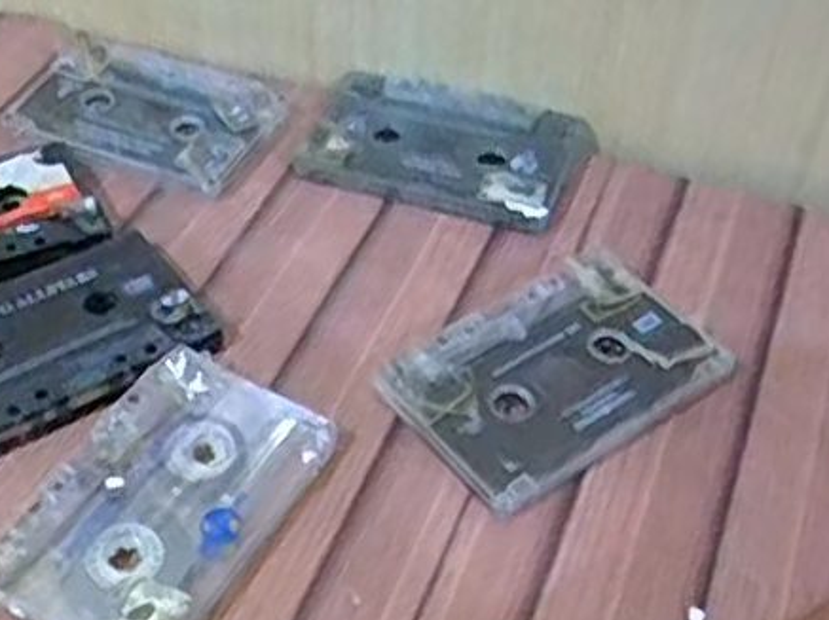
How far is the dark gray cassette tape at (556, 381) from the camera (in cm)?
39.0
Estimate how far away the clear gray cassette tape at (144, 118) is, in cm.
49.1
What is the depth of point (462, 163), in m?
0.466
